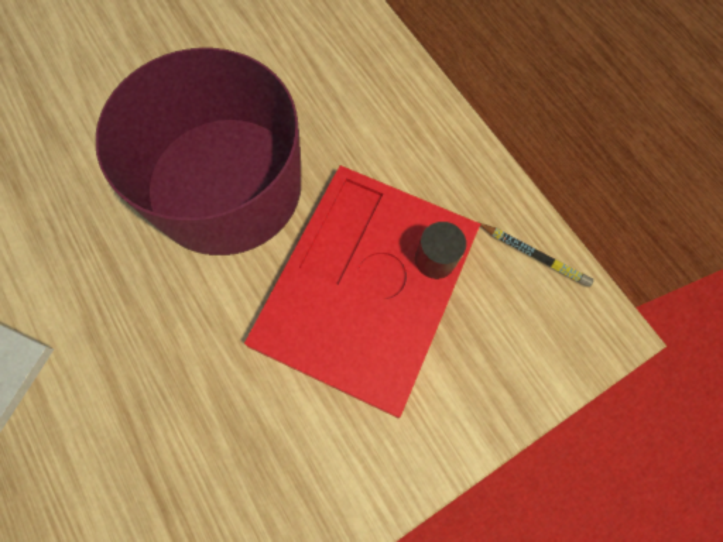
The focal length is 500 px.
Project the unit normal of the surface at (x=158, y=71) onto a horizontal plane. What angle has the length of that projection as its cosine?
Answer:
2 degrees
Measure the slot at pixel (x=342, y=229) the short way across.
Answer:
1.5 inches
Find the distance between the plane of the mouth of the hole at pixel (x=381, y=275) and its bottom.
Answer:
0.2 inches
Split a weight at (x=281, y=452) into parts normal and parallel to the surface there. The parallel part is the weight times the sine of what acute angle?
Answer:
0 degrees
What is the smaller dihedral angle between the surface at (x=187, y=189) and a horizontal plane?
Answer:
0 degrees
